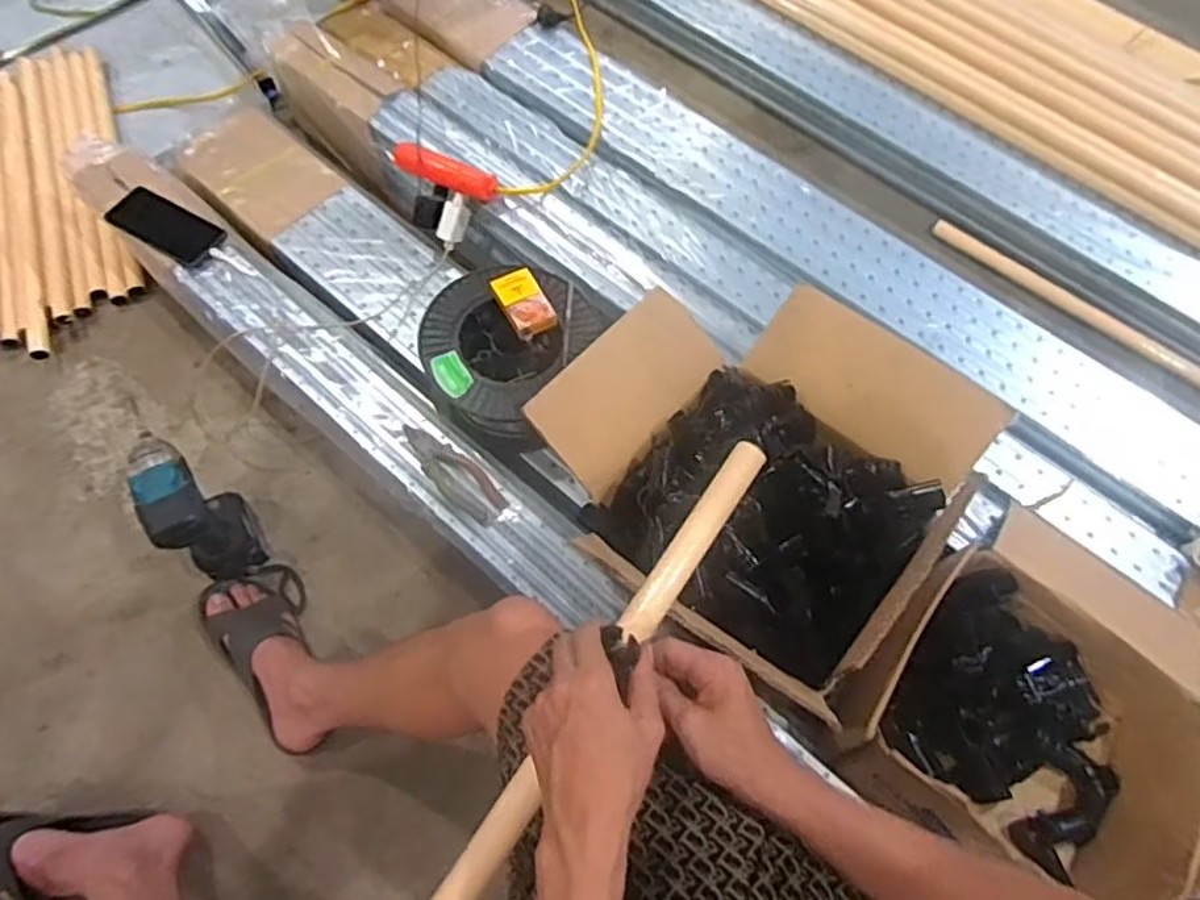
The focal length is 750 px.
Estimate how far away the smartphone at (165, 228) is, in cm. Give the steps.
Edge pixels: (117, 202), (211, 255)
Actual size across the view ≈ 15.6 cm
Size in pixels = sqrt((211 - 117)^2 + (255 - 202)^2) = 108 px
Distance from the camera = focal length * actual size / size in pixels = 750 * 15.6 / 108 = 108.3 cm
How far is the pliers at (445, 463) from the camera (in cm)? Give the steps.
Edge pixels: (404, 424), (498, 517)
Actual size across the view ≈ 16.9 cm
Size in pixels = sqrt((498 - 404)^2 + (517 - 424)^2) = 132 px
Distance from the camera = focal length * actual size / size in pixels = 750 * 16.9 / 132 = 96.0 cm
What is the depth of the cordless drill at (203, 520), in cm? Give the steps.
Edge pixels: (127, 459), (268, 562)
Actual size across the view ≈ 22.0 cm
Size in pixels = sqrt((268 - 127)^2 + (562 - 459)^2) = 175 px
Distance from the camera = focal length * actual size / size in pixels = 750 * 22.0 / 175 = 94.3 cm
